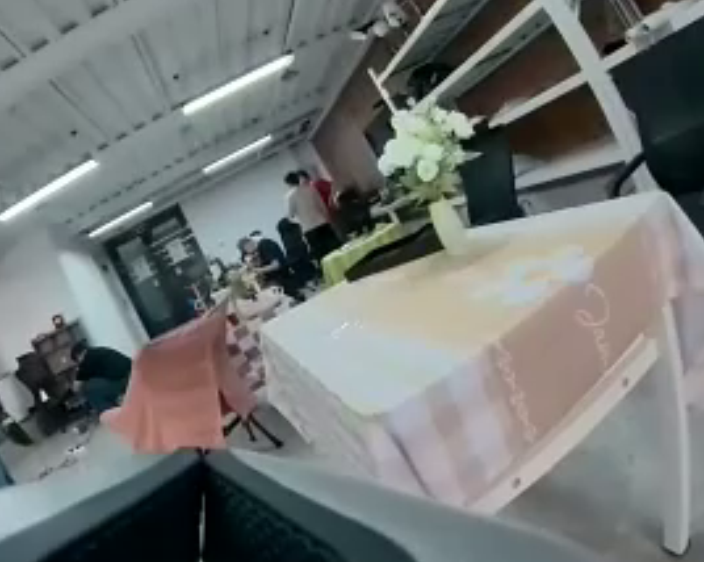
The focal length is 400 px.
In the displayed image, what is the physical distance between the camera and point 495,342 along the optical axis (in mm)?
468

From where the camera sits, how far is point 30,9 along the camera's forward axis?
1.491 metres

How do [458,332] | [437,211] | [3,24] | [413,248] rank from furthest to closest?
1. [3,24]
2. [413,248]
3. [437,211]
4. [458,332]

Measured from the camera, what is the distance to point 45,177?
351.2 cm

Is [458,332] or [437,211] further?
[437,211]

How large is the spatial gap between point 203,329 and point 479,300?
1293 mm

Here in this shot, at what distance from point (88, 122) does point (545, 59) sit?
12.895ft

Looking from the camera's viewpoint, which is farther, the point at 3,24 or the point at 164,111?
the point at 164,111

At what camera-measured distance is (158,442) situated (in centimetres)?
154.0

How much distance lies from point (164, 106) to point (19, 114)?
1724 mm

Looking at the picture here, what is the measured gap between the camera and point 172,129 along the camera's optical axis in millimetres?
4266

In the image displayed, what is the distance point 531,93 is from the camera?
9.624 ft

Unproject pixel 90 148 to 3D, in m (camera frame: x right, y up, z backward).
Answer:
(-2.826, 1.511, -3.603)

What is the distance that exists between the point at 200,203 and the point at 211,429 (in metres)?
4.200

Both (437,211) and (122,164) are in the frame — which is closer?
(437,211)

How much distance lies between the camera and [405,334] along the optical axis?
24.15 inches

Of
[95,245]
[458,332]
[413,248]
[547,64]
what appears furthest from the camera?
[95,245]

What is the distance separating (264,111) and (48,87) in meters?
3.345

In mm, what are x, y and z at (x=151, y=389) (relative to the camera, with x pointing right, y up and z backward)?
(-787, -462, -1441)

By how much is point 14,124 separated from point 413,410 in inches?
143.85

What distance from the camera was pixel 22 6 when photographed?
143.2 cm

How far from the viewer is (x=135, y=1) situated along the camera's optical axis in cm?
196.7

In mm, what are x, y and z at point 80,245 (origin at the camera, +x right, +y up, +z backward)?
(-3573, 458, -4426)
